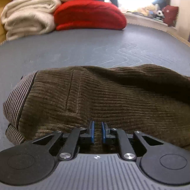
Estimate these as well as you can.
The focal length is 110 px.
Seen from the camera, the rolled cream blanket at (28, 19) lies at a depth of 58.7cm.
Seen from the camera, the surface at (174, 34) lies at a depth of 103.4cm.
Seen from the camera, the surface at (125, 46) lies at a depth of 48.1cm.
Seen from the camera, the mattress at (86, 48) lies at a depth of 43.7cm.
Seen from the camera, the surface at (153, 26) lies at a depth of 115.3cm.
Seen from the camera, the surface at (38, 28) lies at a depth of 66.4cm.
